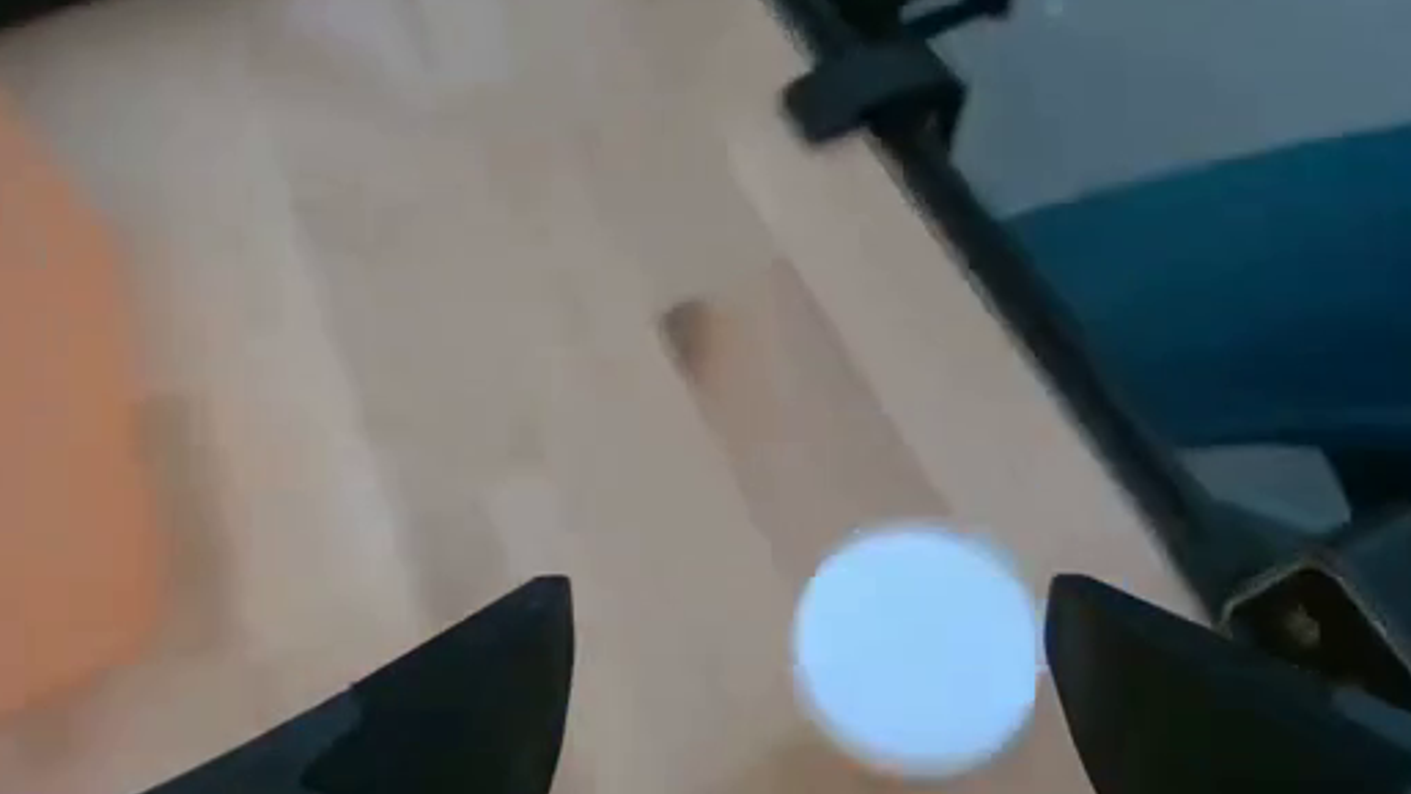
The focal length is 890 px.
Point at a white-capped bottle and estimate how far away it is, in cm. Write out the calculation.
Pixel: (920, 652)
Edges: (916, 523), (916, 778)
Apparent size = 778 - 523 = 255 px
True size ~ 4.6 cm
Distance = focal length * true size / apparent size = 890 * 4.6 / 255 = 16.1 cm
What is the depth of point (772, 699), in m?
0.221
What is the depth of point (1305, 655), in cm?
19.1
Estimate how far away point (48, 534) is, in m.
0.206
